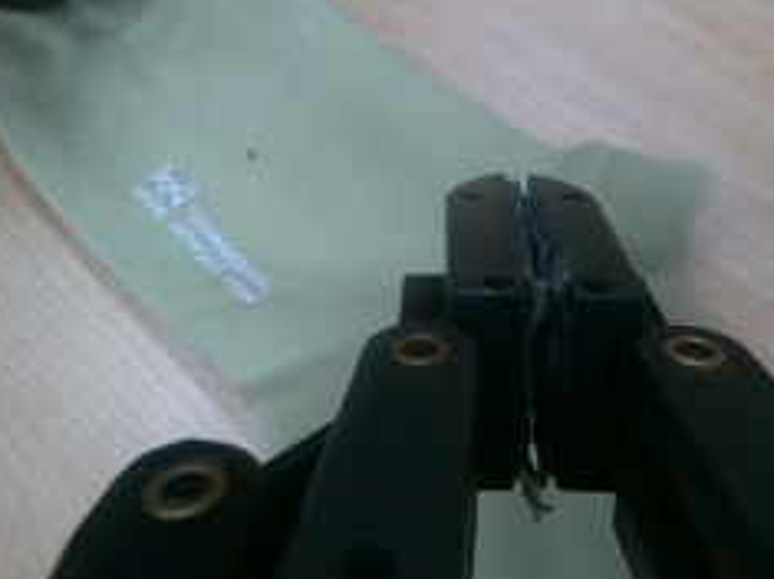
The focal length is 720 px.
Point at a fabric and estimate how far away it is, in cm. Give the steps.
Pixel: (242, 149)
Edge pixels: (213, 367), (378, 45)
Span in the image = sqrt((378 - 213)^2 + (367 - 45)^2) = 362 px
Actual span ≈ 8.0 cm
Depth = focal length * actual span / span in the image = 720 * 8.0 / 362 = 15.9 cm
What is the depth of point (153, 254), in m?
0.154
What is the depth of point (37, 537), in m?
0.134
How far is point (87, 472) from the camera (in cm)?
13.8
